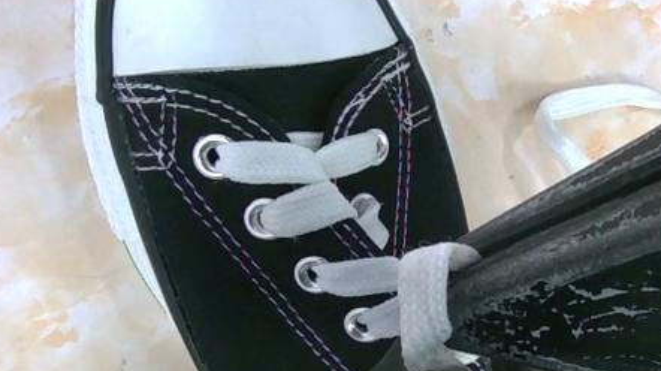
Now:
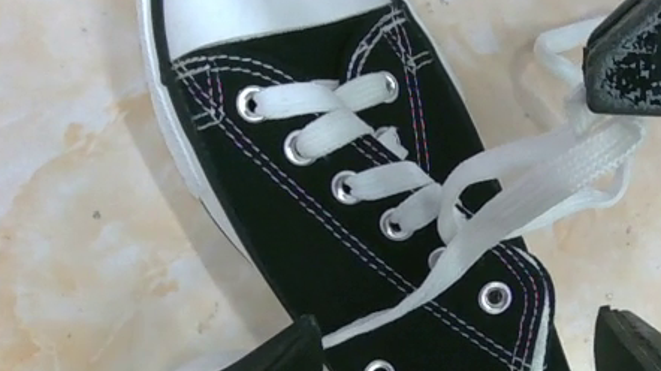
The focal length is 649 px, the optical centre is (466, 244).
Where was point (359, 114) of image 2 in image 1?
[340, 183]
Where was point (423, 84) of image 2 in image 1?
[416, 146]
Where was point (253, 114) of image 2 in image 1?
[212, 168]
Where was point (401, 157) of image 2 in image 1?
[382, 248]
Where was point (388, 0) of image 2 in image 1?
[395, 39]
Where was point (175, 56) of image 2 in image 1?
[121, 72]
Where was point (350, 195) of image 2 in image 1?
[316, 283]
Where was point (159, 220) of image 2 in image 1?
[64, 251]
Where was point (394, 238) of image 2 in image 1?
[357, 338]
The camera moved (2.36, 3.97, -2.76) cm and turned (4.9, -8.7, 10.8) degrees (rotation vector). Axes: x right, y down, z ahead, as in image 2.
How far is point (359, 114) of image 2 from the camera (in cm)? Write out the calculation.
Match in image 1: (340, 183)
Lens distortion: small
Corrected for the turn = (340, 183) rotated by (-4.9, 8.7, -10.8) degrees = (436, 254)
Shift in y = 254 - 114 = 140 px
Pixels from centre = 254 - 244 = 10 px
Depth = (focal length * move down - pixels from centre * move ahead) / shift = (649 * 3.97 - 10 * (-2.76)) / 140 = (2576.53 - (-27.6)) / 140 = 2604.13 / 140 = 18.6 cm
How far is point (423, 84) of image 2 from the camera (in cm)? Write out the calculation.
Match in image 1: (416, 146)
Lens distortion: small
Corrected for the turn = (416, 146) rotated by (-4.9, 8.7, -10.8) degrees = (502, 204)
Shift in y = 204 - 84 = 120 px
Pixels from centre = 204 - 244 = -40 px
Depth = (focal length * move down - pixels from centre * move ahead) / shift = (649 * 3.97 - (-40) * (-2.76)) / 120 = (2576.53 - 110.4) / 120 = 2466.13 / 120 = 20.6 cm
